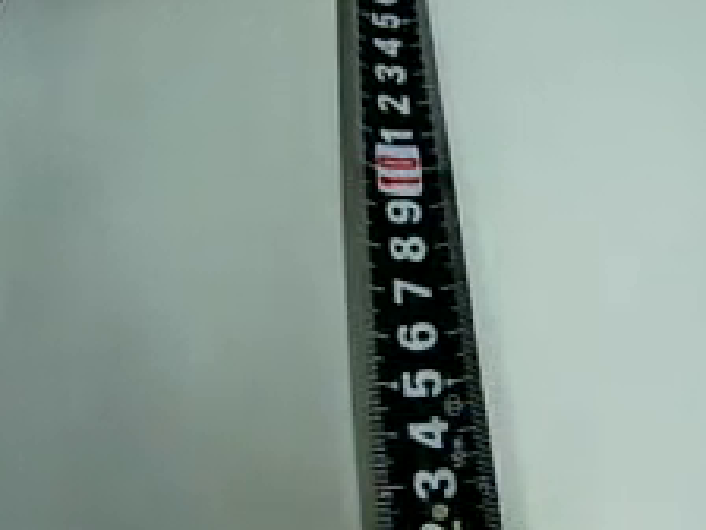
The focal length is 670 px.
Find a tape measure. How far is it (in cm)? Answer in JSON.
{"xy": [436, 522], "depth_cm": 11.3}
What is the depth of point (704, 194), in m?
0.156
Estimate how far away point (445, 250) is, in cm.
14.5
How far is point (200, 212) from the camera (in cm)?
16.0
